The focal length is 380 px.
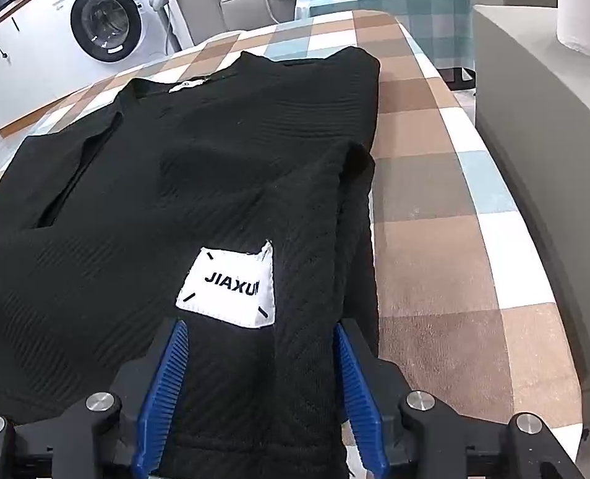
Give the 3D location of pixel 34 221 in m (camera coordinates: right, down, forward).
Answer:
(-0.262, -0.018, 0.317)

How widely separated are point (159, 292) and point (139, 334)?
28mm

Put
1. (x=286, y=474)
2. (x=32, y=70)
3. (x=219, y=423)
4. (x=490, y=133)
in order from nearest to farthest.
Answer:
(x=286, y=474), (x=219, y=423), (x=490, y=133), (x=32, y=70)

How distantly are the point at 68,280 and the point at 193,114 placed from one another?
0.721ft

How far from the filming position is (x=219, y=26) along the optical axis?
1.73m

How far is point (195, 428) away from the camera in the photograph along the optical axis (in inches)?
5.94

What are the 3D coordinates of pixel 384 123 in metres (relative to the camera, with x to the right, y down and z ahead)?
(0.076, -0.096, 0.300)

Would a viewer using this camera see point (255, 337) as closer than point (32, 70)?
Yes

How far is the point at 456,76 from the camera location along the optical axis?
113.6cm

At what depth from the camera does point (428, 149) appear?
0.26 m

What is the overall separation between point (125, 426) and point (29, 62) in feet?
9.94

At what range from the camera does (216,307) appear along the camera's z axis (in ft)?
0.62

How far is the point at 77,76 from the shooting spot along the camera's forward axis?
2159mm

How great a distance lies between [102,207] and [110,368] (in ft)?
0.58

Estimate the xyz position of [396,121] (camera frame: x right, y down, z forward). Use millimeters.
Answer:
(87, -98, 300)

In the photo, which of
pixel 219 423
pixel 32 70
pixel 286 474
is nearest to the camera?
pixel 286 474

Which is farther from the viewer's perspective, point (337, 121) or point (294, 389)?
point (337, 121)

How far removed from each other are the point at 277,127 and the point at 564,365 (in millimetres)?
270

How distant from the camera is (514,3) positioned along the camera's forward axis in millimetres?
543

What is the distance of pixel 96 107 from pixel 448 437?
0.66 m

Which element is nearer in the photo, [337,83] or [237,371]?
[237,371]

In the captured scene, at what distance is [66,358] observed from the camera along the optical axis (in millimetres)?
184

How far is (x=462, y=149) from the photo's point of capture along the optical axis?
0.843ft
